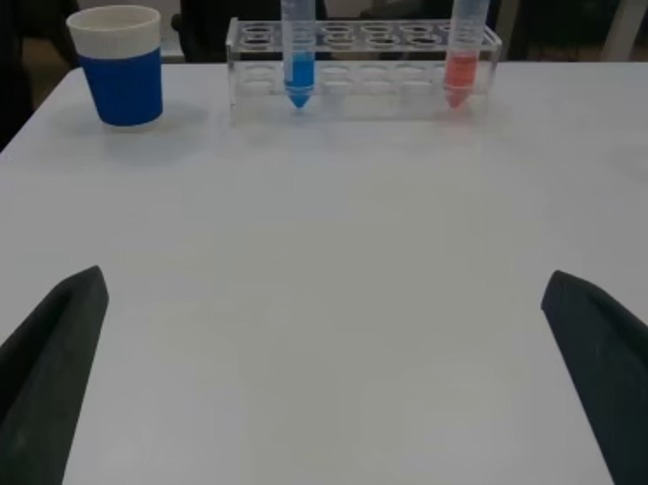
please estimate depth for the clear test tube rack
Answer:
600 millimetres.
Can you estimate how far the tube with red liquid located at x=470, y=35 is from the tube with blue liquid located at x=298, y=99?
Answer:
156 millimetres.
